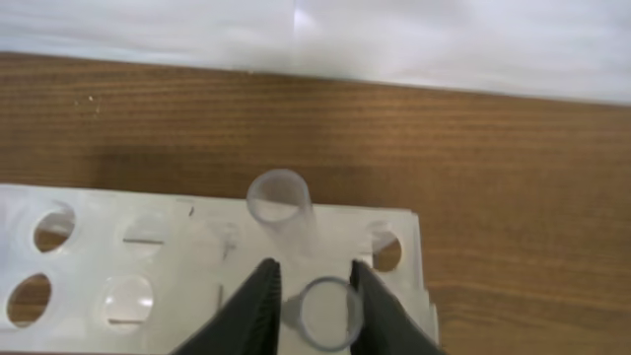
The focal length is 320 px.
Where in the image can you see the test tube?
(325,316)

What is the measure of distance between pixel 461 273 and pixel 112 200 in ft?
0.67

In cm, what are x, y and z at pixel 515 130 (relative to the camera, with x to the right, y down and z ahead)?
(16.5, -4.1, 26.3)

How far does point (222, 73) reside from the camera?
0.26 m

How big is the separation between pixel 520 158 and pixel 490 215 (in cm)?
5.9

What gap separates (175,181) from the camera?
0.22 metres

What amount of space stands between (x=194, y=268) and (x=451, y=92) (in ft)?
0.82

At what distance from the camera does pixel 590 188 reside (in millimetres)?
248

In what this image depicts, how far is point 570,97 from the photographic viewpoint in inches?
10.97

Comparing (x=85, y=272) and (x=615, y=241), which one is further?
(x=615, y=241)

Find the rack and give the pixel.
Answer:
[198,237]

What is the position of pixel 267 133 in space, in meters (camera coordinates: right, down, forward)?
(-0.035, -0.035, 0.241)

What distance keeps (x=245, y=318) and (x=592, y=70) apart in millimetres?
318

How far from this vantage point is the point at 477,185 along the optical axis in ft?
0.79

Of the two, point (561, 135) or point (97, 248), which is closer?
point (97, 248)

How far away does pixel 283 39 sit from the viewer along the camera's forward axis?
0.23 m

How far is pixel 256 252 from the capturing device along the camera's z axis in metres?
0.12

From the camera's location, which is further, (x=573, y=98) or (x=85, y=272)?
(x=573, y=98)

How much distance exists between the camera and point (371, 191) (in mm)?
231
